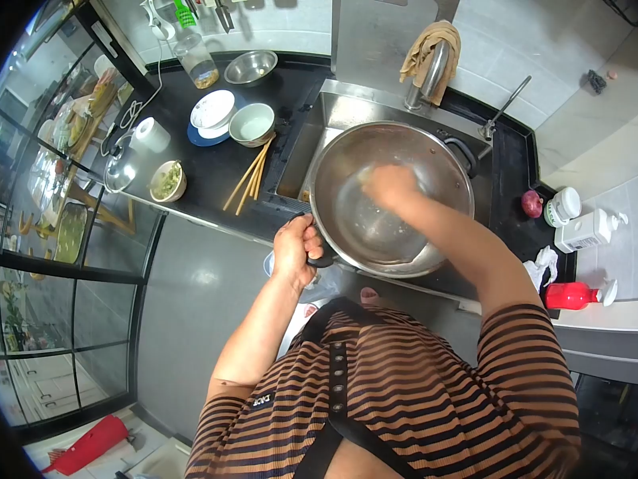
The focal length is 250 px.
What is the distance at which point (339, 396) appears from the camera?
210 mm

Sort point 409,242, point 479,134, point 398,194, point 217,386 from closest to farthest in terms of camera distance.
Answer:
point 217,386 < point 398,194 < point 409,242 < point 479,134

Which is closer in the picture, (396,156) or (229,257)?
(396,156)

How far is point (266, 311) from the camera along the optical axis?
0.313 meters

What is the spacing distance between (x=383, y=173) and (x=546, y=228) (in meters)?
0.597

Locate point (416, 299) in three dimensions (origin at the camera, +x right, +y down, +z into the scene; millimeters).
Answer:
(536, 336, 1265)

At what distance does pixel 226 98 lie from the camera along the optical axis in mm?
593

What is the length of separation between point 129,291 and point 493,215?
1953 mm

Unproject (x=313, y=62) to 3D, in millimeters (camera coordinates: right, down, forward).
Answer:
(-28, -554, 631)

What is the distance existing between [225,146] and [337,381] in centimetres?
62.1

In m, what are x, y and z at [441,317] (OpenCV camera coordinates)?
(0.609, 0.390, 1.079)

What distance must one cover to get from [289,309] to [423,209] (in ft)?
0.768

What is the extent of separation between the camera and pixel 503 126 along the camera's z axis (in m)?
0.556

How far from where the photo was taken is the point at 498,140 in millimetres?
554

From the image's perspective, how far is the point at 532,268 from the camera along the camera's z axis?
0.471 meters

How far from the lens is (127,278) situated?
51.38 inches

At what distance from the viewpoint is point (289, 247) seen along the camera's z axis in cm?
32.4

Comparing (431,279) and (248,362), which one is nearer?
(248,362)

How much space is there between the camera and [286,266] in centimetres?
32.1

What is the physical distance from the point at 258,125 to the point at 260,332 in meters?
0.497

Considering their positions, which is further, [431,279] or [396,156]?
[431,279]

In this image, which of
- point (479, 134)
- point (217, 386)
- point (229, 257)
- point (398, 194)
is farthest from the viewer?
point (229, 257)

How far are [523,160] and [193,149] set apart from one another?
1.031 meters
